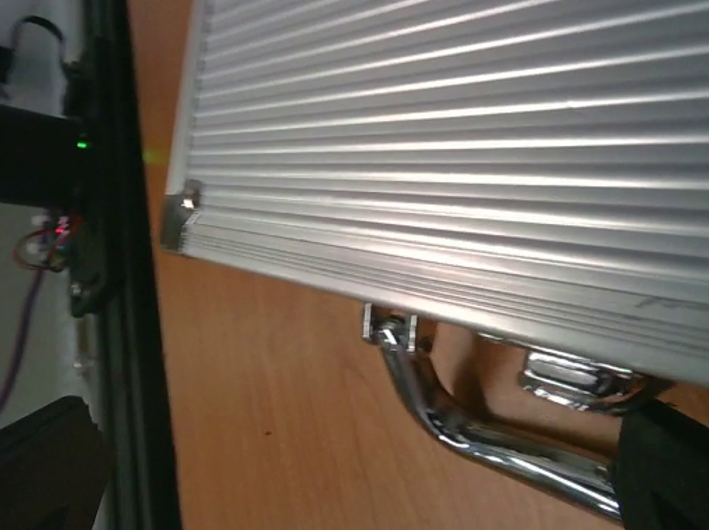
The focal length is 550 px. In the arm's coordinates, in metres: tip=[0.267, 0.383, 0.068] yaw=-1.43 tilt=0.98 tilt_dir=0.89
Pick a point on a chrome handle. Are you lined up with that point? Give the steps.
Chrome handle: pixel (574, 477)
Where the gripper would land, going straight down: (519, 405)
Gap right in the picture ≈ 0.015 m
Gap up in the picture ≈ -0.013 m
Picture right, in the arm's axes = (cos(yaw), sin(yaw)) = (cos(-1.43), sin(-1.43)) = (0.140, -0.990)
Picture up, in the arm's axes = (-sin(yaw), cos(yaw)) = (0.990, 0.140)
Move = gap right × picture right + gap up × picture up = 0.015 × (0.140, -0.990) + (-0.013) × (0.990, 0.140) = (-0.011, -0.017) m
Target = tip + move = (0.267, 0.383) + (-0.011, -0.017) = (0.256, 0.366) m
Length of the move = √((-0.011)² + (-0.017)²) = 0.02025 m
Lined up (within 0.02 m)? 0.02025 ≥ 0.02, so no
